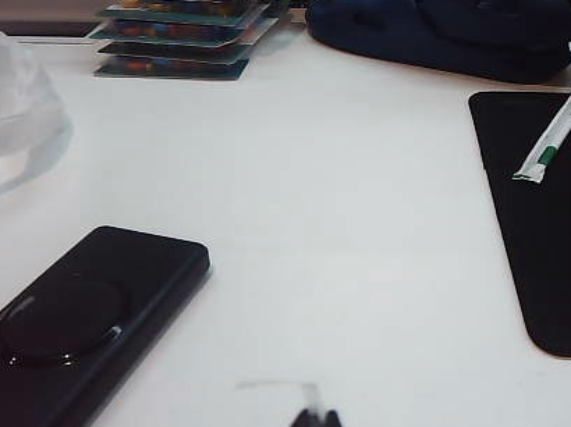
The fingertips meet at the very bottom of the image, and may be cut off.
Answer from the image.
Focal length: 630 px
> In the direction the fingers point, how far is the power bank near <53, 352> ahead of the jaws? A rough figure will do. Tell me briefly.
Approximately 12cm.
> Which way to the power bank near <53, 352> from the tool tip, left or right? Tell me briefly.
Easy: left.
